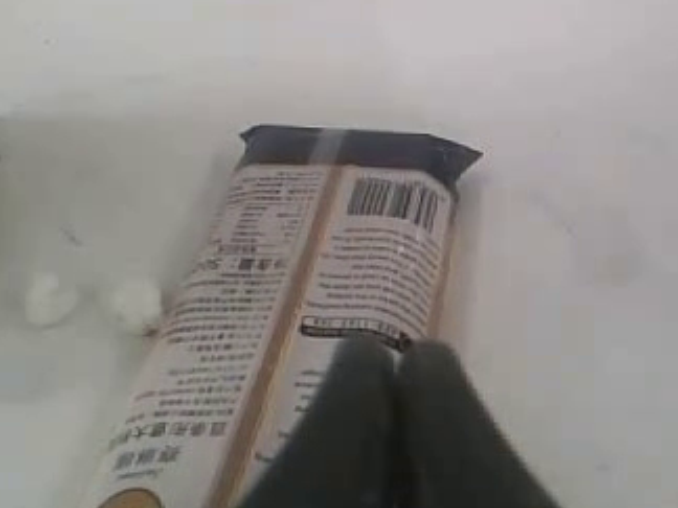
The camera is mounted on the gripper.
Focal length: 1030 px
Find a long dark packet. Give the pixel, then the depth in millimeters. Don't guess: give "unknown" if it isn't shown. <270, 316>, 330mm
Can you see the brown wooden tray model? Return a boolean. false
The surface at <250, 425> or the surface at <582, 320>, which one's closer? The nearer one is the surface at <250, 425>.
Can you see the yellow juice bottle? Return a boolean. false
